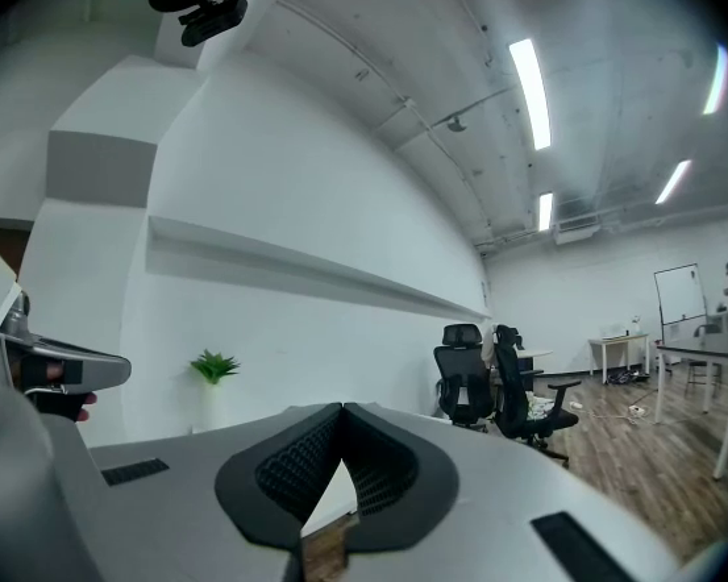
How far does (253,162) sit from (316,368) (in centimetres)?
101.6

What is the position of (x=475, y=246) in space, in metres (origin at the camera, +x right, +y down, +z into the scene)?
(2.521, -1.007, 4.197)

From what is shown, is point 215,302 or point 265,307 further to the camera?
point 265,307

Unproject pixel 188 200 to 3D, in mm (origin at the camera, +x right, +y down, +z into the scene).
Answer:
(-593, -322, 513)

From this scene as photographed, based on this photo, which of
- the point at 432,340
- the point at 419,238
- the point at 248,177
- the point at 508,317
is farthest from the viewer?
the point at 508,317

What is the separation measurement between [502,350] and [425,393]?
82.5 cm

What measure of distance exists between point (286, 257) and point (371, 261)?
515mm

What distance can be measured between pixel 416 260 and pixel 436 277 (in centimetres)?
39.9

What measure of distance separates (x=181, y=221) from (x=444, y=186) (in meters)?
2.88

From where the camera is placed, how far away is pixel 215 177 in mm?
591

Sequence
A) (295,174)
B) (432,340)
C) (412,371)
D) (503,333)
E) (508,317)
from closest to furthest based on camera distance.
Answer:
(295,174), (503,333), (412,371), (432,340), (508,317)

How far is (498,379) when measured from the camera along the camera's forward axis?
5.160 ft

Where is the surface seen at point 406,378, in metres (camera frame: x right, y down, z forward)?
(0.348, 0.704, 1.519)

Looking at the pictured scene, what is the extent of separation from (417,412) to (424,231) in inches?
67.83

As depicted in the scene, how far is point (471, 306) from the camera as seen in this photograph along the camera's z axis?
9.528ft

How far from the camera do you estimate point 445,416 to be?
1997mm

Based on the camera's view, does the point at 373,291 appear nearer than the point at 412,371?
Yes

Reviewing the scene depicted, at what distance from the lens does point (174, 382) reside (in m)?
0.49

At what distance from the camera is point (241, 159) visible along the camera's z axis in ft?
2.24

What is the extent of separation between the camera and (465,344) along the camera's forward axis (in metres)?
1.55

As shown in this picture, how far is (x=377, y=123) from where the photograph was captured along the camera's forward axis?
1591 mm

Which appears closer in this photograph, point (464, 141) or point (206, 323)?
point (206, 323)

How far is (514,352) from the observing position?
1124 mm
